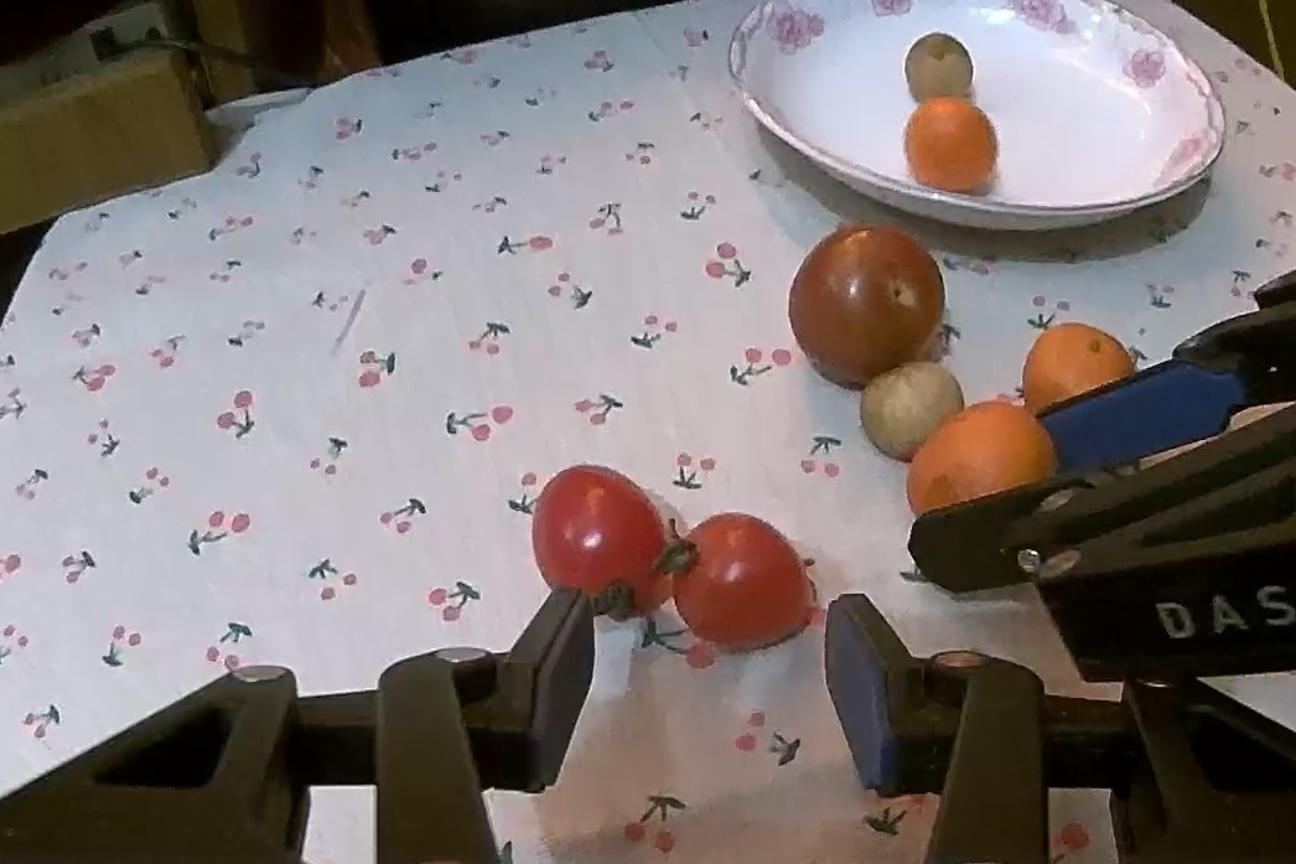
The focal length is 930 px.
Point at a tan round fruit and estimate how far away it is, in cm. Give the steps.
Location: (919, 396)
Endpoints: (869, 439), (946, 368)
Span in the image = √((946 - 869)² + (439 - 368)²) = 105 px
Physical span ≈ 2.6 cm
Depth = focal length × physical span / span in the image = 930 × 2.6 / 105 = 23.0 cm
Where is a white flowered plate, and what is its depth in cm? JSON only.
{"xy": [1105, 117], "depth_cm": 33.0}
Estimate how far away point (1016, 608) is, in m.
0.205
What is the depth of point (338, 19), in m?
0.405
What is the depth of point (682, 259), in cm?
29.4
